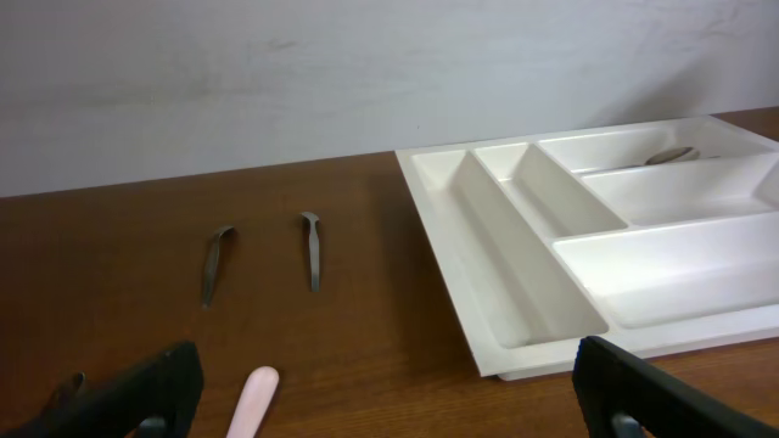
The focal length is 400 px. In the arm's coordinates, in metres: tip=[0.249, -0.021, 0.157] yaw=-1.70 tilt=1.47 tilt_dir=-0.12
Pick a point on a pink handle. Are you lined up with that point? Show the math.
Pink handle: pixel (261, 385)
Going straight down, the gripper lands: below the image
Offset right in the image ≈ -0.099 m
Offset up in the image ≈ 0.108 m
Image right, in the arm's axes = (cos(yaw), sin(yaw)) = (cos(-1.70), sin(-1.70)) = (-0.129, -0.992)
Image up, in the arm's axes = (-sin(yaw), cos(yaw)) = (0.992, -0.129)
Move = offset right × image right + offset up × image up = -0.099 × (-0.129, -0.992) + 0.108 × (0.992, -0.129) = (0.120, 0.084) m
New position = tip + move = (0.249, -0.021) + (0.120, 0.084) = (0.369, 0.063) m
Length of the move = √(0.120² + 0.084²) = 0.146 m
Lined up (within 0.02 m)? 0.146 ≥ 0.02, so no
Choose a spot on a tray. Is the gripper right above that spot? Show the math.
Tray: pixel (593, 243)
Going straight down, the gripper lands: below the image
Offset right in the image ≈ 0.162 m
Offset up in the image ≈ 0.204 m
Image right, in the arm's axes = (cos(yaw), sin(yaw)) = (cos(-1.70), sin(-1.70)) = (-0.129, -0.992)
Image up, in the arm's axes = (-sin(yaw), cos(yaw)) = (0.992, -0.129)
Move = offset right × image right + offset up × image up = 0.162 × (-0.129, -0.992) + 0.204 × (0.992, -0.129) = (0.181, -0.187) m
New position = tip + move = (0.249, -0.021) + (0.181, -0.187) = (0.430, -0.208) m
Length of the move = √(0.181² + (-0.187)²) = 0.260 m
Lined up (within 0.02 m)? 0.260 ≥ 0.02, so no
